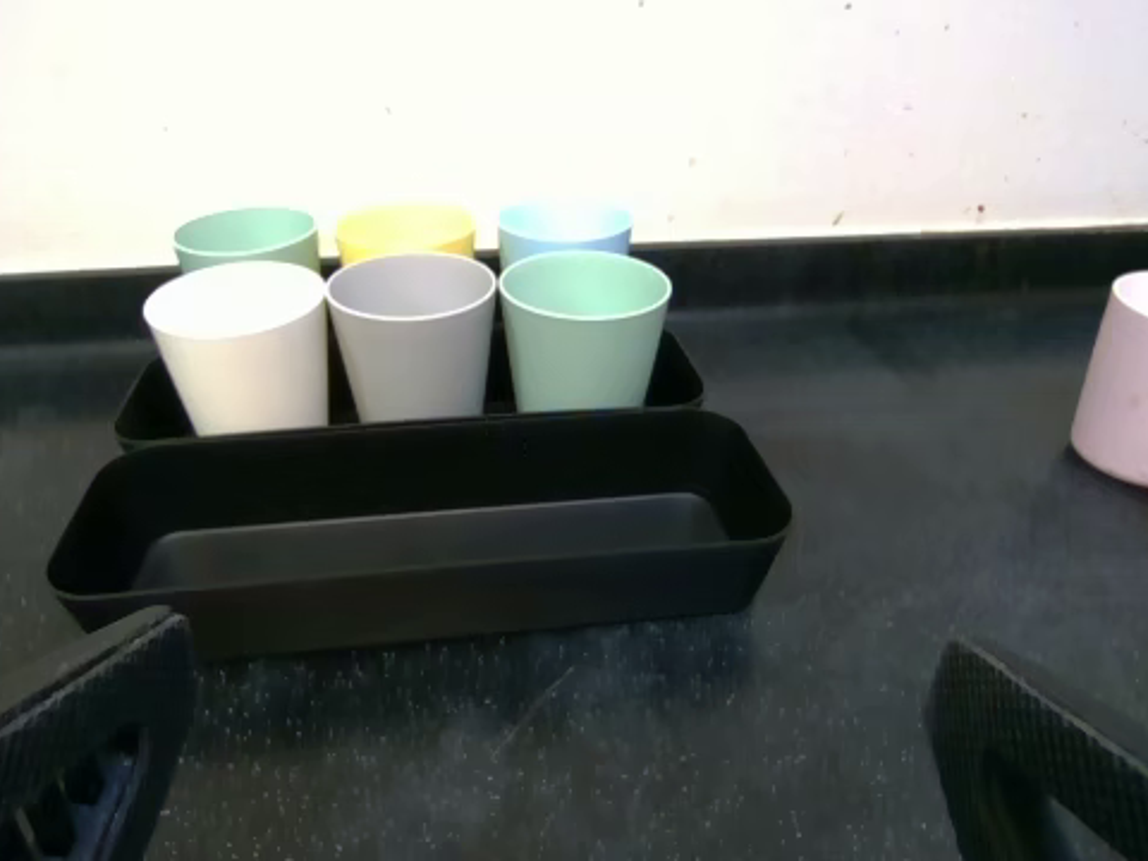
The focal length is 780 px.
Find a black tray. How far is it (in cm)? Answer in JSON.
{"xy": [376, 534], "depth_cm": 32.8}
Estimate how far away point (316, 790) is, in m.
0.24
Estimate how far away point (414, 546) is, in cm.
32.4
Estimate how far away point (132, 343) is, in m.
0.47
